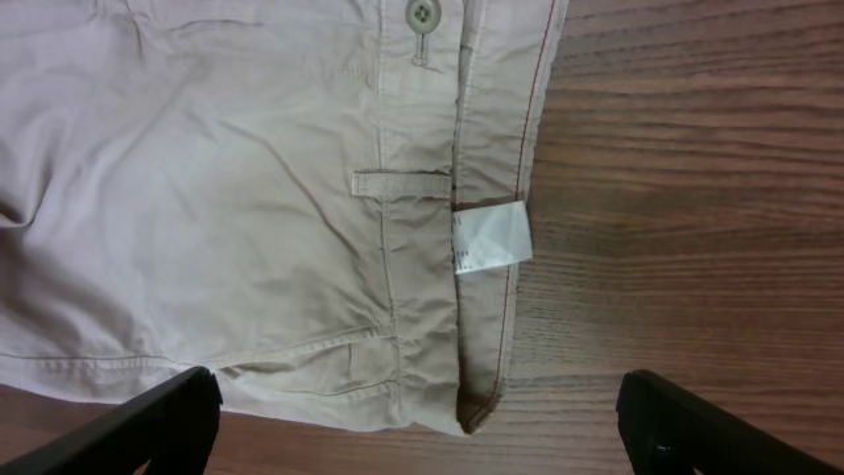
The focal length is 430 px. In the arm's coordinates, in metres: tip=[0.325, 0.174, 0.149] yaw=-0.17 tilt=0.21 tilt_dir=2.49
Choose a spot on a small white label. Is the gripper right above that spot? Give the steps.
Small white label: pixel (491, 228)
Going straight down, the gripper lands at: (473, 208)
Offset right in the image: about 0.011 m
Offset up in the image: about -0.011 m
Image right, in the arm's axes = (cos(yaw), sin(yaw)) = (cos(-0.17), sin(-0.17)) = (0.986, -0.169)
Image up, in the arm's axes = (-sin(yaw), cos(yaw)) = (0.169, 0.986)
Move = offset right * image right + offset up * image up = 0.011 * (0.986, -0.169) + (-0.011) * (0.169, 0.986) = (0.009, -0.013) m
Target = tip + move = (0.325, 0.174) + (0.009, -0.013) = (0.334, 0.161) m
Length of the move = sqrt(0.009^2 + (-0.013)^2) = 0.016 m
Lined up (within 0.02 m)? 0.016 < 0.02, so yes
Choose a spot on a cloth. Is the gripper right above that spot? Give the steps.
Cloth: pixel (244, 157)
Going straight down, the gripper lands at: (473, 208)
Offset right in the image: about -0.142 m
Offset up in the image: about 0.024 m
Image right, in the arm's axes = (cos(yaw), sin(yaw)) = (cos(-0.17), sin(-0.17)) = (0.986, -0.169)
Image up, in the arm's axes = (-sin(yaw), cos(yaw)) = (0.169, 0.986)
Move = offset right * image right + offset up * image up = -0.142 * (0.986, -0.169) + 0.024 * (0.169, 0.986) = (-0.136, 0.048) m
Target = tip + move = (0.325, 0.174) + (-0.136, 0.048) = (0.189, 0.222) m
Length of the move = sqrt((-0.136)^2 + 0.048^2) = 0.144 m
Lined up (within 0.02 m)? 0.144 >= 0.02, so no
